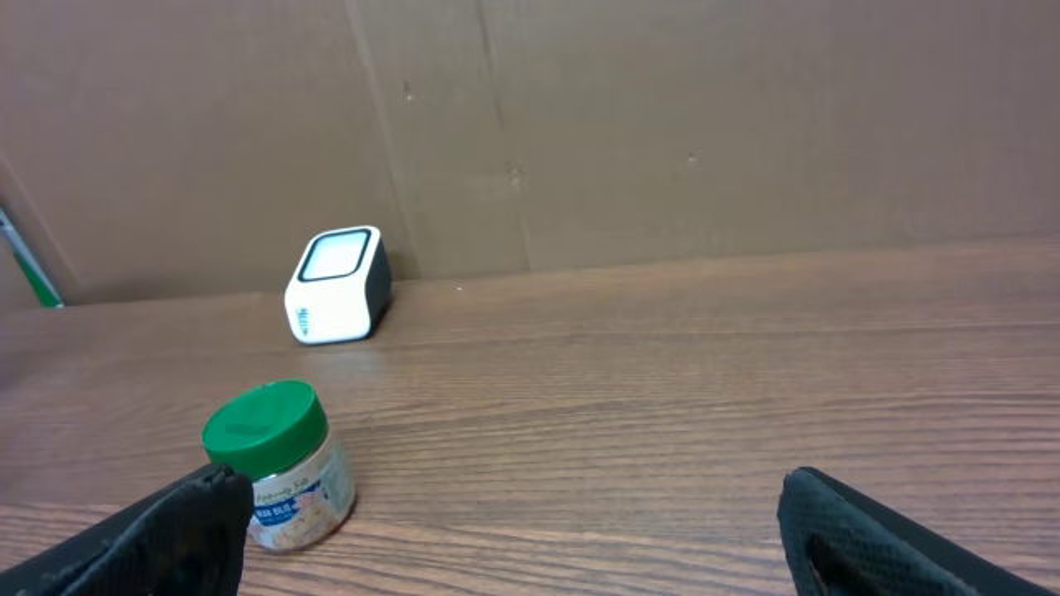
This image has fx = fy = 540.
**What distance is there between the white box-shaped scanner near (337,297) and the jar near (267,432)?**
10.5 inches

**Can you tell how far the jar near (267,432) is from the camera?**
11.8 inches

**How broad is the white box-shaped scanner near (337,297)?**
4.4 inches

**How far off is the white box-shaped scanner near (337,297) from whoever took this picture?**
21.6 inches

